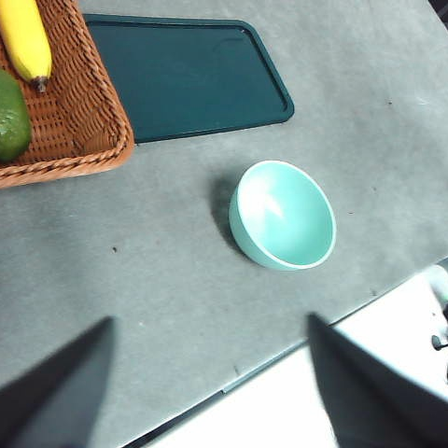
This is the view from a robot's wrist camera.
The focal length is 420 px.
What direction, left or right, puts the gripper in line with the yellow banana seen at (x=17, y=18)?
left
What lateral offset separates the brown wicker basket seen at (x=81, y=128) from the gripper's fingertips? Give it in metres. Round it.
0.12 m left
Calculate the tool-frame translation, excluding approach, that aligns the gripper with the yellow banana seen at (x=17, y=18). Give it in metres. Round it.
0.17 m left, then 0.11 m up
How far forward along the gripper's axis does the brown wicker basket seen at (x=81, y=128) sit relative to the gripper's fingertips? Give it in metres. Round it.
0.30 m
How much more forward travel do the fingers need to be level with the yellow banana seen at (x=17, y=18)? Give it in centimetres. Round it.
31 cm
